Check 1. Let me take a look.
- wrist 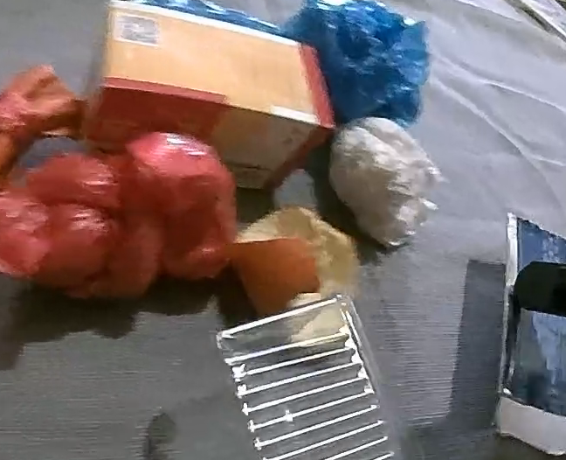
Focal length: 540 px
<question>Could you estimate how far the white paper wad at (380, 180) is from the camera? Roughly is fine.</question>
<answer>202 millimeters</answer>
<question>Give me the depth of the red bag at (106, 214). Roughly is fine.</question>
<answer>150 millimeters</answer>
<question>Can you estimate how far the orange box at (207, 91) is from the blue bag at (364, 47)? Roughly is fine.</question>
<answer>77 millimeters</answer>
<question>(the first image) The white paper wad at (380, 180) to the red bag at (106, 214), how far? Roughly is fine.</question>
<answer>102 millimeters</answer>
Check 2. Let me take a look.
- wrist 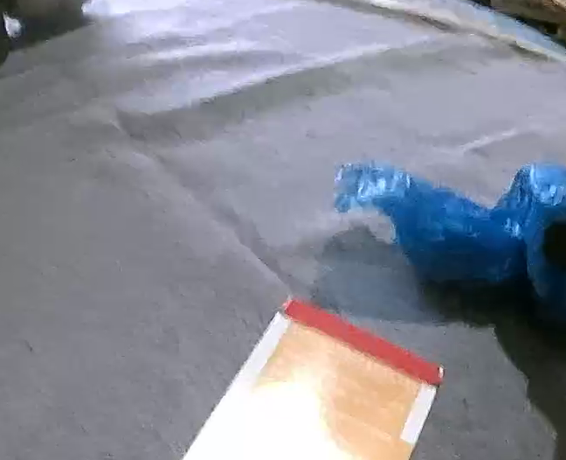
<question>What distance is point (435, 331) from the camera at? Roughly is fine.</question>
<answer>199 millimeters</answer>
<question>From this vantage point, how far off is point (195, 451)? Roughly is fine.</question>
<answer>107 millimeters</answer>
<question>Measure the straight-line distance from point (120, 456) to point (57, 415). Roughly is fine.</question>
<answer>27 millimeters</answer>
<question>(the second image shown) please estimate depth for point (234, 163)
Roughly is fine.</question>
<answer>260 millimeters</answer>
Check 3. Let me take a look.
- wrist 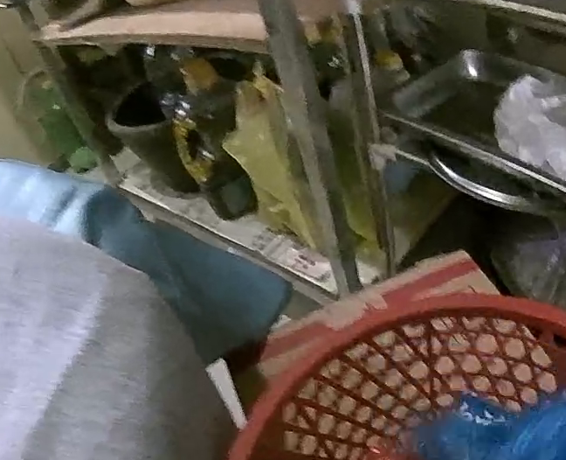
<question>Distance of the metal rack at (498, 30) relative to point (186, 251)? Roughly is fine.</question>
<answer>623 millimeters</answer>
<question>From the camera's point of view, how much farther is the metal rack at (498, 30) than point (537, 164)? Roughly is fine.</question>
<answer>314 millimeters</answer>
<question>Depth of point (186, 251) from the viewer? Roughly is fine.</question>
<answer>482 millimeters</answer>
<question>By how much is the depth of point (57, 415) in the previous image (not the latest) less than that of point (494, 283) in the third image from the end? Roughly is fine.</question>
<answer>79 millimeters</answer>
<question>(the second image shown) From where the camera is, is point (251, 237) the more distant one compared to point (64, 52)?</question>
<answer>no</answer>
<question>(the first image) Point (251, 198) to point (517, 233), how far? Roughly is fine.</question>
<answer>111 millimeters</answer>
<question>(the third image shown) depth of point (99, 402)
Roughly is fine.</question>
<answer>215 millimeters</answer>
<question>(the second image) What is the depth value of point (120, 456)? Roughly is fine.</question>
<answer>150 millimeters</answer>
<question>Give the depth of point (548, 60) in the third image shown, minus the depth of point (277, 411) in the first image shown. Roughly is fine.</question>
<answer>545 millimeters</answer>
